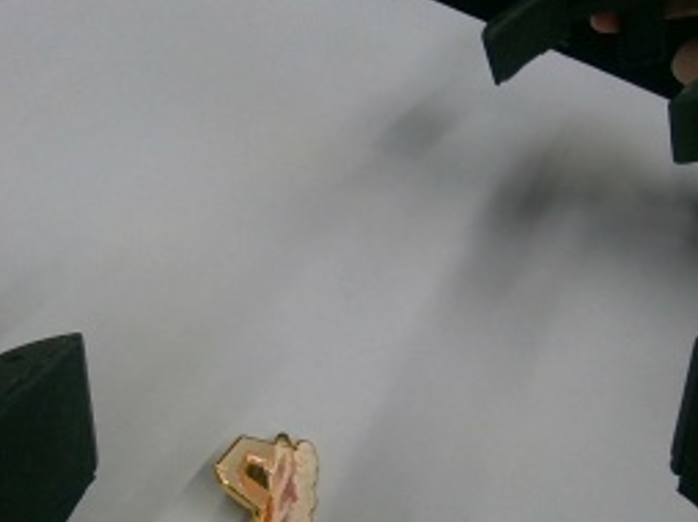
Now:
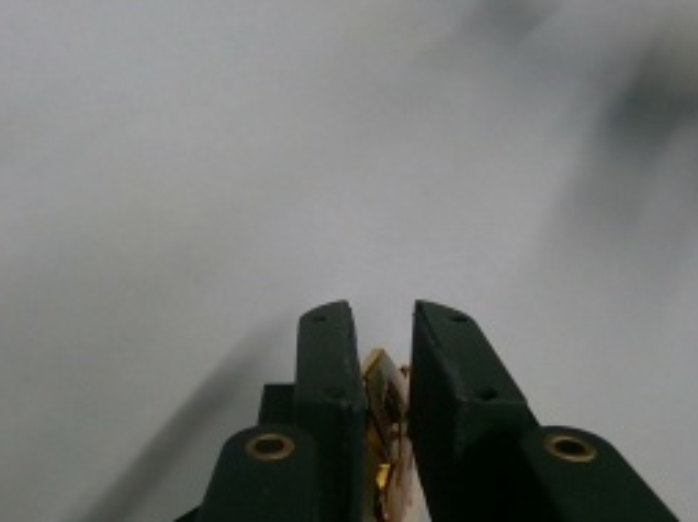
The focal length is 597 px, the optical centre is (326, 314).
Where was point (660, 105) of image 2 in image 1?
[546, 200]
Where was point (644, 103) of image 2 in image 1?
[532, 199]
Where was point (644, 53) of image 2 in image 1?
[535, 157]
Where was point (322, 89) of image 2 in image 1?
[264, 213]
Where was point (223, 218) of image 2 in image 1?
[187, 320]
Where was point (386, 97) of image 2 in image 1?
[315, 215]
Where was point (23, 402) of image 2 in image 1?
hidden
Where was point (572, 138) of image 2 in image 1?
[468, 235]
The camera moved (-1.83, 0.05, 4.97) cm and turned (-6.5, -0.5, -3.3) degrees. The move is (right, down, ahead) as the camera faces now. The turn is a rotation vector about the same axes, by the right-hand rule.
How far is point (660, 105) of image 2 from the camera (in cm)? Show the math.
Match in image 1: (546, 200)
Lens distortion: small
Without the rotation = (546, 200) rotated by (6.5, 0.5, 3.3) degrees = (567, 141)
Parallax in x = 567 − 660 = -93 px
Pixels from centre = 567 − 326 = 241 px
Depth = (focal length × move right − pixels from centre × move ahead) ÷ parallax = (597 × (-1.83) − 241 × 4.97) ÷ (-93) = (-1092.51 − 1197.77) ÷ (-93) = -2290.28 ÷ (-93) = 24.6 cm
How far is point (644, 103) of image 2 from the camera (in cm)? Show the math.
Match in image 1: (532, 199)
Lens distortion: small
Without the rotation = (532, 199) rotated by (6.5, 0.5, 3.3) degrees = (552, 139)
Parallax in x = 552 − 644 = -92 px
Pixels from centre = 552 − 326 = 226 px
Depth = (focal length × move right − pixels from centre × move ahead) ÷ parallax = (597 × (-1.83) − 226 × 4.97) ÷ (-92) = (-1092.51 − 1123.22) ÷ (-92) = -2215.73 ÷ (-92) = 24.1 cm
